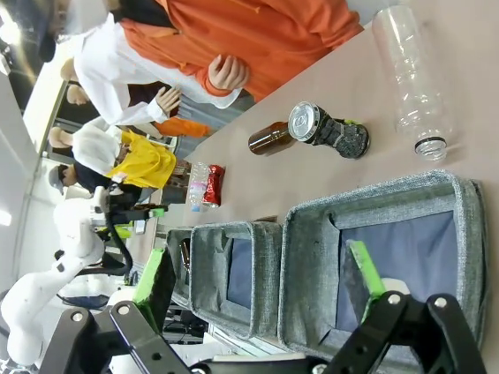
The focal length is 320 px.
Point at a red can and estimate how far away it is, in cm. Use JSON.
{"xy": [214, 184], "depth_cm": 96.1}
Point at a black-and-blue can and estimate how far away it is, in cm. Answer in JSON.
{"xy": [329, 131], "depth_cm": 45.2}
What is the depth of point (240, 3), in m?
0.640
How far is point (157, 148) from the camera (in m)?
2.748
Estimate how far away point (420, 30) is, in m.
0.430
